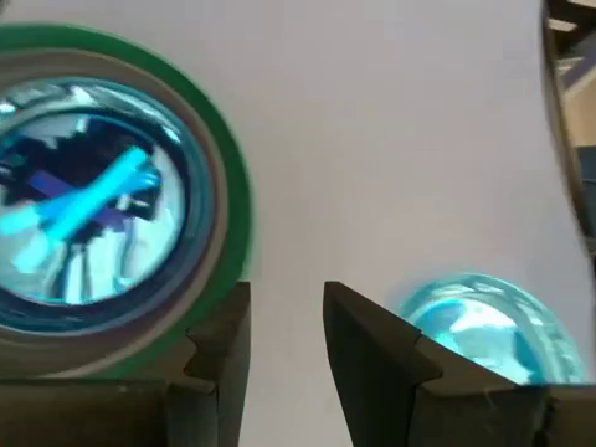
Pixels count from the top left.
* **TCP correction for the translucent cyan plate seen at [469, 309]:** 15.2 cm right, then 10.2 cm down.
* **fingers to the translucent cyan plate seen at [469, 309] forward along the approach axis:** 15.9 cm.
